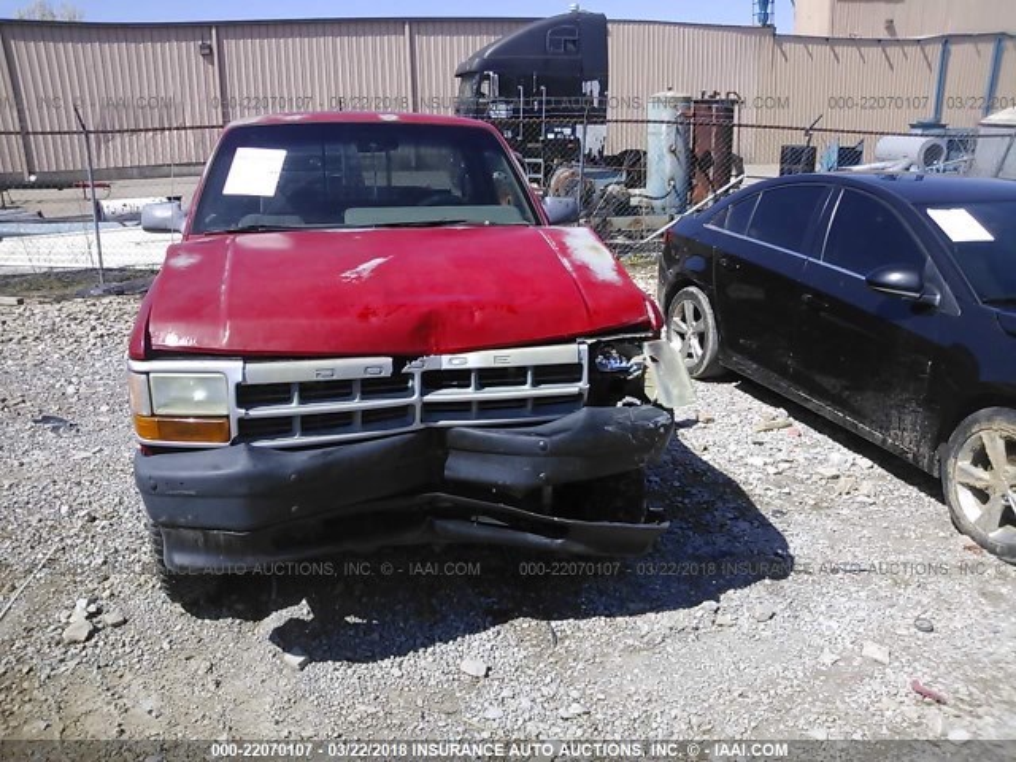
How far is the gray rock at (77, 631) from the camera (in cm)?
321.3
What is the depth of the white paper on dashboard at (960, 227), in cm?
428.5
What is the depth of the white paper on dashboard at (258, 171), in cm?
407.0
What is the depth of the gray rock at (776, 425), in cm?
537.1
